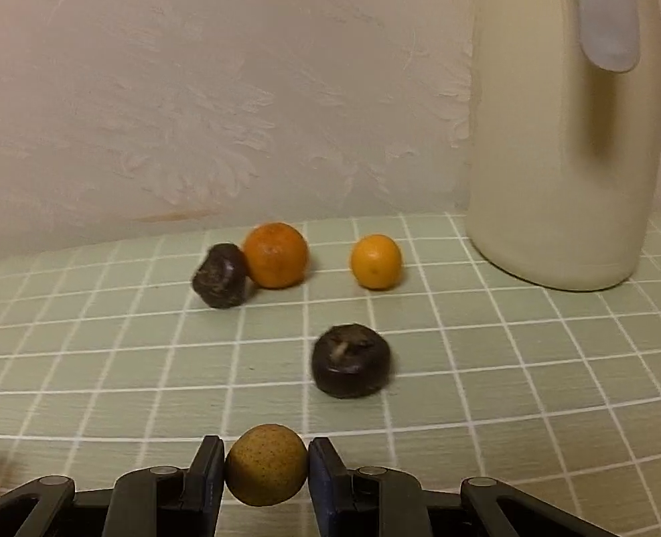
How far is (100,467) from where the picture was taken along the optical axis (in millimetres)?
202

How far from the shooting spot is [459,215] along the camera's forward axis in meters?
0.395

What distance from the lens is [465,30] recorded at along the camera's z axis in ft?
1.144

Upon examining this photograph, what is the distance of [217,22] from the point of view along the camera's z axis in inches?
13.33

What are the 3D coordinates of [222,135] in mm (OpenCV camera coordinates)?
(-83, -107, 385)

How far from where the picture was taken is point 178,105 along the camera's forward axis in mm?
369

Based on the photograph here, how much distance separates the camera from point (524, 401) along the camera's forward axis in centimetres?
22.7

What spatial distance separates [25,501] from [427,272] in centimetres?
28.5

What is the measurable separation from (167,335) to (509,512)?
0.245 meters

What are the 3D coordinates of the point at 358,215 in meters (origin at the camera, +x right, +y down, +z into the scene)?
(0.024, -0.045, 0.425)

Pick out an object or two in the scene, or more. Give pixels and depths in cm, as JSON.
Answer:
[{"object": "speckled fruit", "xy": [266, 473], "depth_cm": 11.4}]

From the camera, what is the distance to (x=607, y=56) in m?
0.184

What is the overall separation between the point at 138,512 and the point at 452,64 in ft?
1.236

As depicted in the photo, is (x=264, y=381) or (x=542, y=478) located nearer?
(x=542, y=478)

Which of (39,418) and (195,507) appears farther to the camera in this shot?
(39,418)

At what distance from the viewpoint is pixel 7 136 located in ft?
1.190

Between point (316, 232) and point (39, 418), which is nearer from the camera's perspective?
point (39, 418)

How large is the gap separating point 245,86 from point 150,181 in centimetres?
11.4
